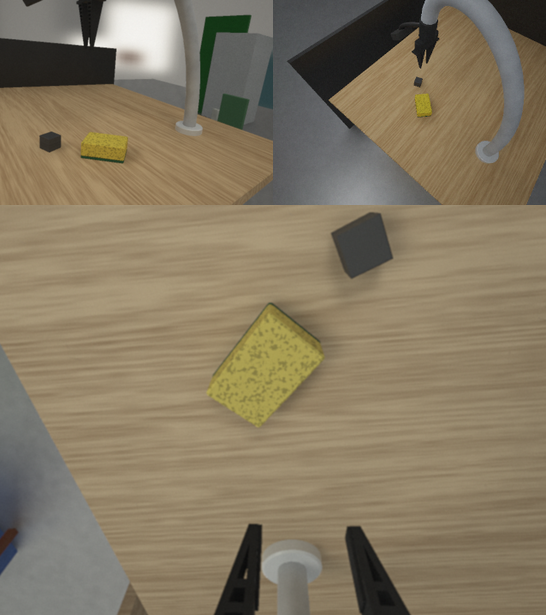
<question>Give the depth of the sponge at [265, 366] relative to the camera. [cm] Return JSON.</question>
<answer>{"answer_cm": 30.0}</answer>
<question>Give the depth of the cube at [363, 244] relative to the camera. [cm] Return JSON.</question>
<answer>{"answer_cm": 25.2}</answer>
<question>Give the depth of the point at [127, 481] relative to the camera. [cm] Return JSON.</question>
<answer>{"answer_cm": 43.3}</answer>
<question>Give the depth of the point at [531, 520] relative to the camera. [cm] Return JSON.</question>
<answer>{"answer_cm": 46.4}</answer>
